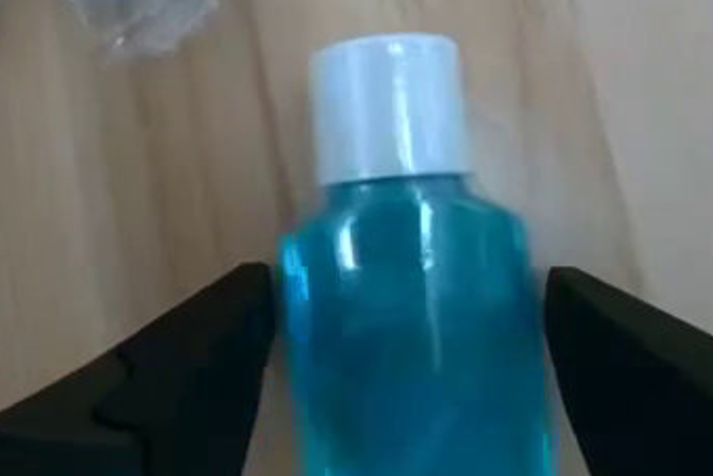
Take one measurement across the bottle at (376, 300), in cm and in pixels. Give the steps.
True size ≈ 3.5 cm
Edges: (284, 309), (533, 287)
Size in pixels = √((533 - 284)² + (309 - 287)²) = 250 px
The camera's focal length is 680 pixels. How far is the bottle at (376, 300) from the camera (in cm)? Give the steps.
Distance from the camera = focal length · true size / size in pixels = 680 · 3.5 / 250 = 9.5 cm
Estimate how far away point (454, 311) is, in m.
0.091
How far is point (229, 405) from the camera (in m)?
0.083
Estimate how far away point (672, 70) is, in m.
0.102
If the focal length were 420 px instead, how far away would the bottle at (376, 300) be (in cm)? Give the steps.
Distance from the camera = focal length · true size / size in pixels = 420 · 3.5 / 250 = 5.9 cm
